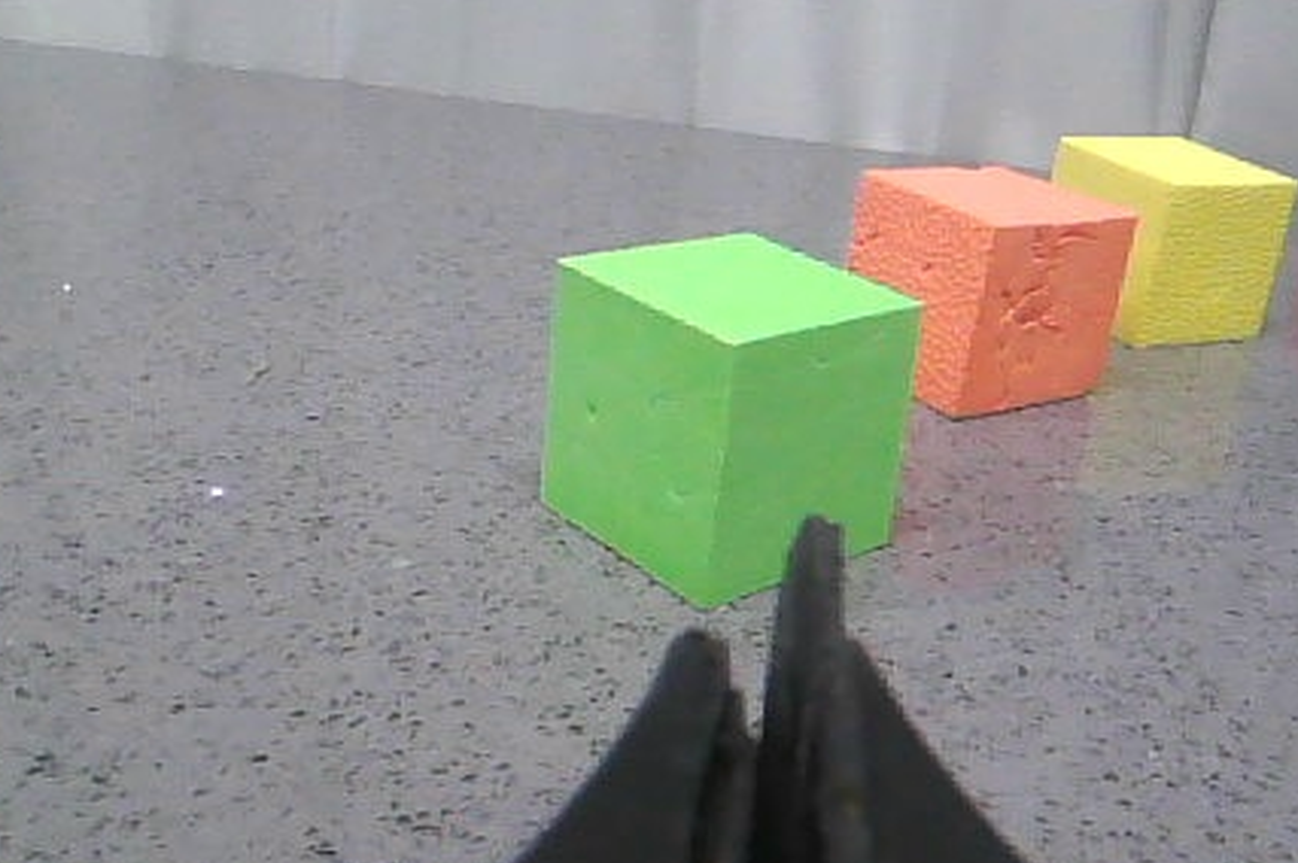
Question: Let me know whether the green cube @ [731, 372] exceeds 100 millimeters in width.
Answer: No.

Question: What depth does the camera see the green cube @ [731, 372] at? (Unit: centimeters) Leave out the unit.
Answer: 30.0

